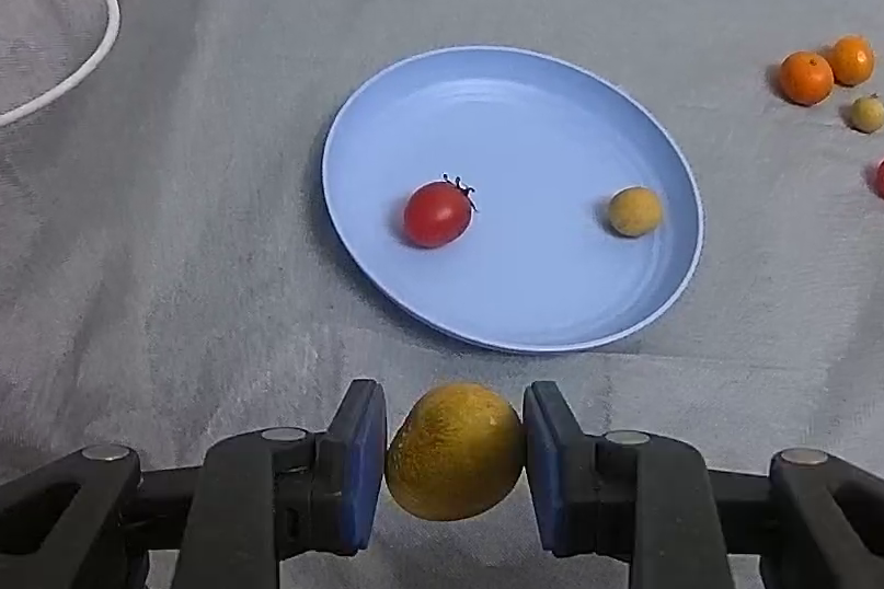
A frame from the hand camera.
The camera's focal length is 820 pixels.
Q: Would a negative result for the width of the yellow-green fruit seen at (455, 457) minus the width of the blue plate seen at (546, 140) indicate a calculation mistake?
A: no
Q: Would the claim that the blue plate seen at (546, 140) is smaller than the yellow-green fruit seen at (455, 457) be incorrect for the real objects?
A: yes
